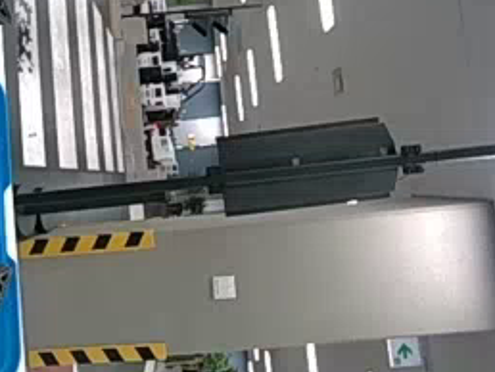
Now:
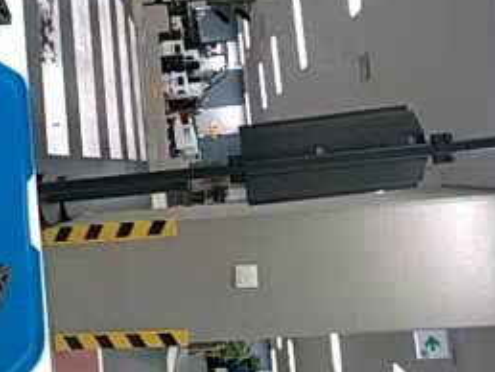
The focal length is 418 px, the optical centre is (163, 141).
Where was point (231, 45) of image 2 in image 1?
[208, 57]
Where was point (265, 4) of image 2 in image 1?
[242, 18]
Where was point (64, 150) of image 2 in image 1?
[40, 161]
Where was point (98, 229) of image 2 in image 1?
[75, 241]
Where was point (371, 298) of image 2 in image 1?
[346, 307]
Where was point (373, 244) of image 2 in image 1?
[347, 254]
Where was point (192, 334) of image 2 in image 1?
[171, 347]
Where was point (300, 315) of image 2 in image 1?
[277, 325]
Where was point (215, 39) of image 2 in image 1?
[193, 51]
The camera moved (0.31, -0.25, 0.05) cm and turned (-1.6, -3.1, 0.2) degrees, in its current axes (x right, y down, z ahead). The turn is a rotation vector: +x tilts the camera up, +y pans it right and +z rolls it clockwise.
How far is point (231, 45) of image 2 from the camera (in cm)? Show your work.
Match in image 1: (208, 57)
Lens distortion: small
Corrected for the turn = (208, 57) rotated by (1.6, 3.1, -0.2) degrees = (231, 44)
Shift in y = 44 - 45 = -1 px, too small to triangulate
Depth ~ 888.9 cm
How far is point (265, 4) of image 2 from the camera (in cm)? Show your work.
Match in image 1: (242, 18)
Lens distortion: small
Corrected for the turn = (242, 18) rotated by (1.6, 3.1, -0.2) degrees = (266, 3)
Shift in x = 266 - 265 = 1 px, too small to triangulate
Depth ~ 784.5 cm
